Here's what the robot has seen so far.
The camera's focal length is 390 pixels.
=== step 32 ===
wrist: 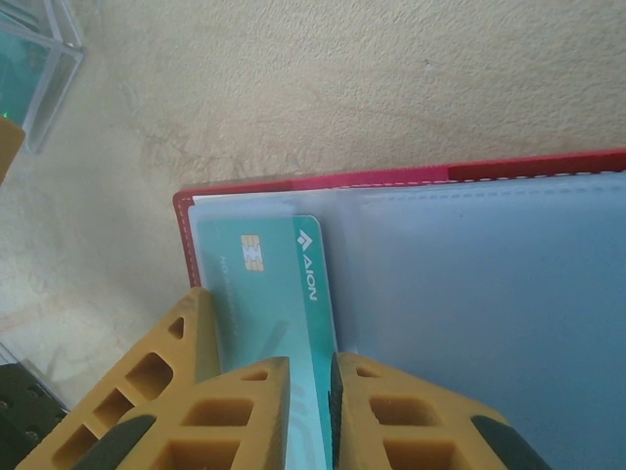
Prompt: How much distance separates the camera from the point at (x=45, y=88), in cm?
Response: ~18.0 cm.

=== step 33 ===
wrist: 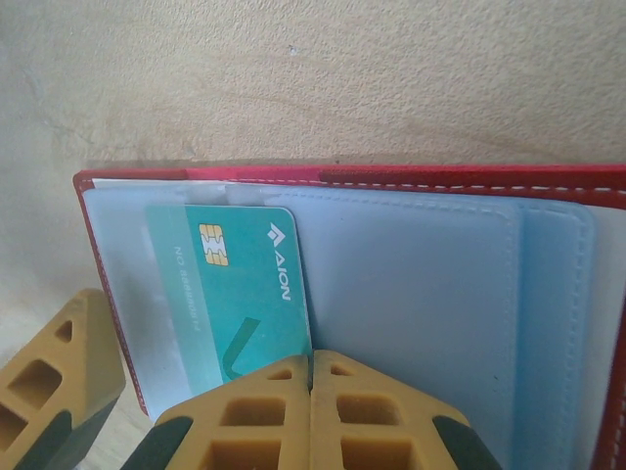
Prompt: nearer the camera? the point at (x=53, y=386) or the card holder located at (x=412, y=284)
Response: The card holder located at (x=412, y=284).

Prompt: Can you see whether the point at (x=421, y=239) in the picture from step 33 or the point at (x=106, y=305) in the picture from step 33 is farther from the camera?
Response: The point at (x=106, y=305) in the picture from step 33.

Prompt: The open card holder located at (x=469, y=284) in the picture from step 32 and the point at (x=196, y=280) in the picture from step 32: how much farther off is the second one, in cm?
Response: ~6.3 cm.

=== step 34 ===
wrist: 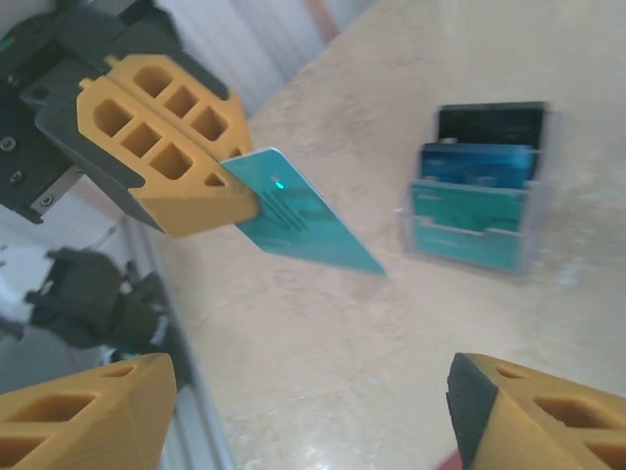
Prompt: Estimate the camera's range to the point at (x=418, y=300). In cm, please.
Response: ~33.1 cm.

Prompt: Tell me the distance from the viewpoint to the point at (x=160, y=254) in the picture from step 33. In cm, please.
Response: ~11.5 cm.

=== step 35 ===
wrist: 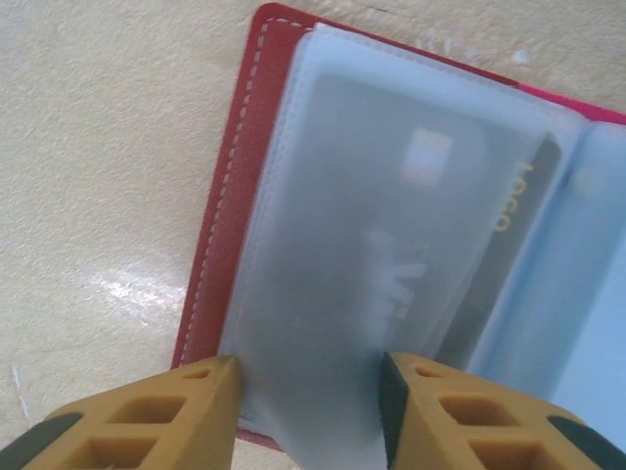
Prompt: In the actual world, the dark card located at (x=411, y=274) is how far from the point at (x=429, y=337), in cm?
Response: ~1.6 cm.

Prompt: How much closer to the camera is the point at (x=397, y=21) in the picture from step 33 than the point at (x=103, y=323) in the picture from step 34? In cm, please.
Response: 32.3 cm.

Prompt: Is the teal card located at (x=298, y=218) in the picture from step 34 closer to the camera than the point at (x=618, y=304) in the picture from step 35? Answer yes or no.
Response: No.

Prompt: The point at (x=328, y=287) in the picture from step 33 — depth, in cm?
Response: ~8.8 cm.

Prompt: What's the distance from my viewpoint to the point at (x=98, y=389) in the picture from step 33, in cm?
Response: ~11.6 cm.

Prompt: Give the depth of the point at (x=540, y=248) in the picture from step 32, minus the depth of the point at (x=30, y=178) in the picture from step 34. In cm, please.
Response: -7.8 cm.

